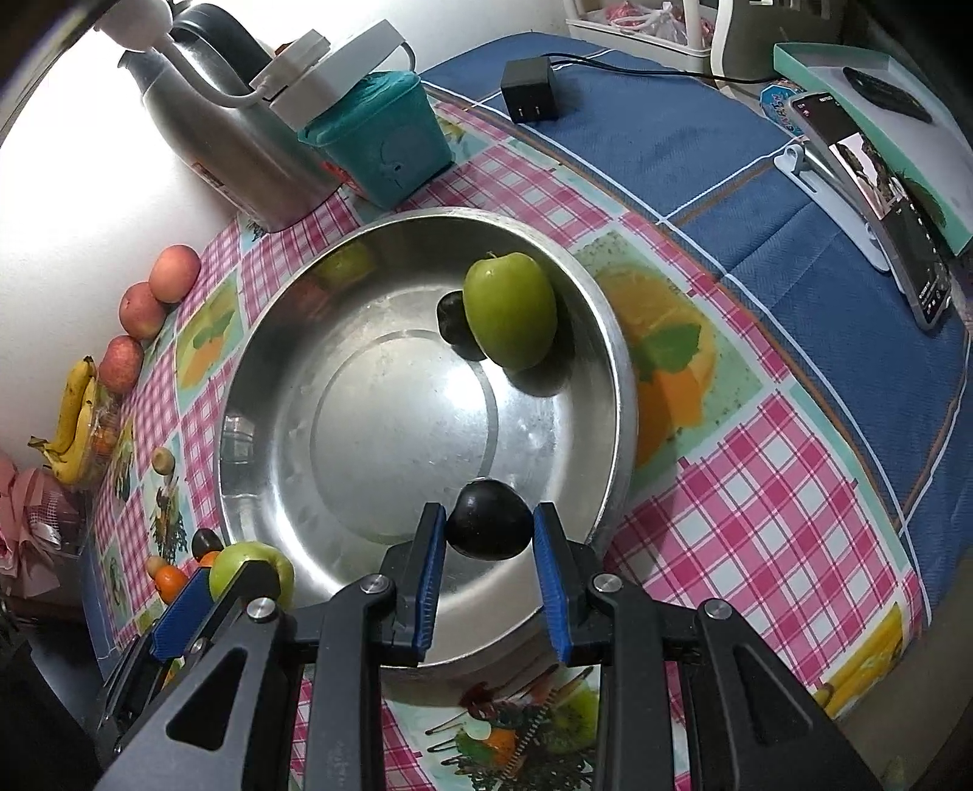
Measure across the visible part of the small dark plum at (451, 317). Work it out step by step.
True size ~ 2.6 cm
Edge pixels: (445, 294), (459, 345)
Size in the image = sqrt((459 - 445)**2 + (345 - 294)**2) = 53 px
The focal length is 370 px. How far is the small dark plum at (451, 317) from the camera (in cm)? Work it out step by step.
Depth = focal length * true size / size in the image = 370 * 2.6 / 53 = 18.2 cm
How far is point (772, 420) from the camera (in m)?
0.131
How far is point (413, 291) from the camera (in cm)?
20.3
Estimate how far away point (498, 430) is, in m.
0.171
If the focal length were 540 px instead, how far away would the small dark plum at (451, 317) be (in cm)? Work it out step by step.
Depth = focal length * true size / size in the image = 540 * 2.6 / 53 = 26.5 cm
